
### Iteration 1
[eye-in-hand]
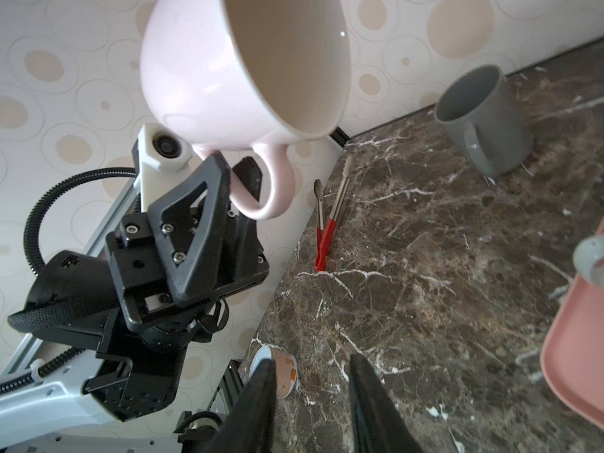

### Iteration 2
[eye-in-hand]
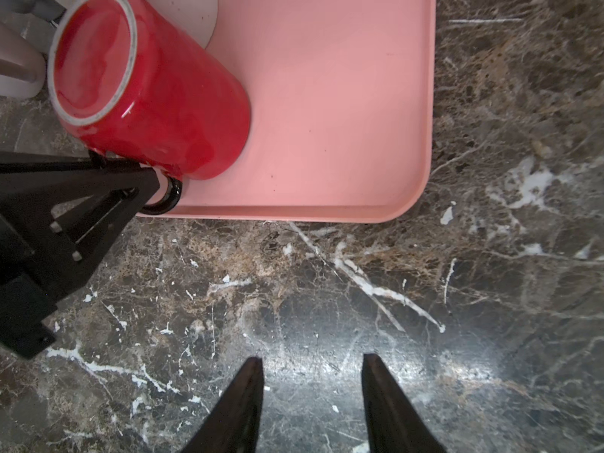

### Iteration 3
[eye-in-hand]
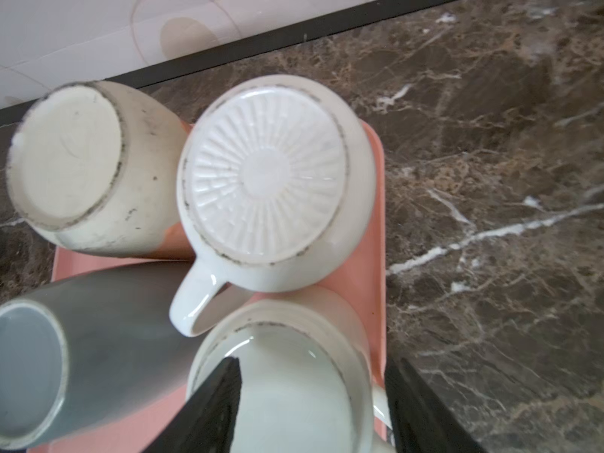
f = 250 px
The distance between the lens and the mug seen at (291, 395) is 4 in.
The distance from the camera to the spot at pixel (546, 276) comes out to 6 in.
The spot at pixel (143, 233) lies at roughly 5 in from the camera.
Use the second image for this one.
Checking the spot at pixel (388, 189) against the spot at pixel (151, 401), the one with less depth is the spot at pixel (388, 189).
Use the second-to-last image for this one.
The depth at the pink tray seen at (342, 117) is 7 in.
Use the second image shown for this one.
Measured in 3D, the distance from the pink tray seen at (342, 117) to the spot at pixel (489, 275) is 5 in.
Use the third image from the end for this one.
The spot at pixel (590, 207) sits 10 in from the camera.
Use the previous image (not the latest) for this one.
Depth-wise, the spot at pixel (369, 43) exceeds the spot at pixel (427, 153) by 1 in.
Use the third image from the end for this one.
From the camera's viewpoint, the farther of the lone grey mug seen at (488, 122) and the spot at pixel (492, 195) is the spot at pixel (492, 195).
